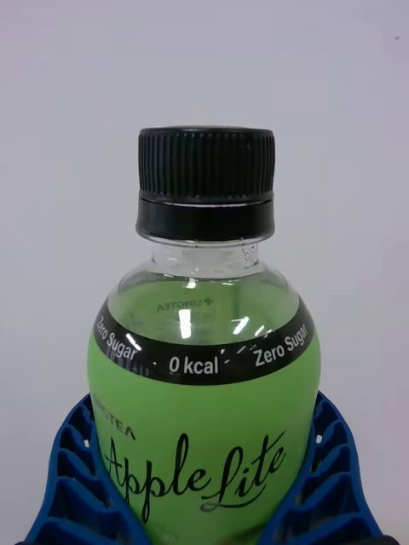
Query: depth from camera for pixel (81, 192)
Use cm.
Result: 23.0
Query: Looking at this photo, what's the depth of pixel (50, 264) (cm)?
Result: 23.1
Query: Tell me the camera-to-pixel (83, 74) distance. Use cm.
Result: 22.8
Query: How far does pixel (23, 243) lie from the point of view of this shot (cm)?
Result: 23.2
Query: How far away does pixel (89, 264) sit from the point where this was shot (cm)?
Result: 23.1
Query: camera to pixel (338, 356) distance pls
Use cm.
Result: 22.6
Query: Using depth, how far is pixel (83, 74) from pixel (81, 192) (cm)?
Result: 8.1
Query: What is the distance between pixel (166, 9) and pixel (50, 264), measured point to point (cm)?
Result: 19.2
